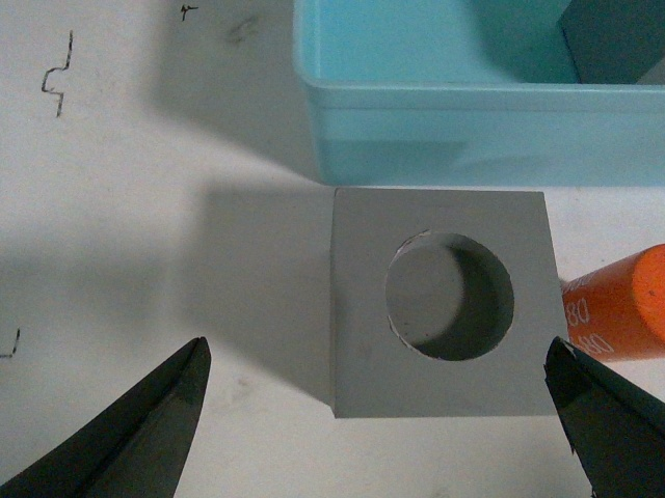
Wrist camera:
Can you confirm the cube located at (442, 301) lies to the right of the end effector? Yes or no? yes
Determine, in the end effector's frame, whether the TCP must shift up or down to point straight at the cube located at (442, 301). down
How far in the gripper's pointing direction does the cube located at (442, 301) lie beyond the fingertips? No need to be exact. around 6cm
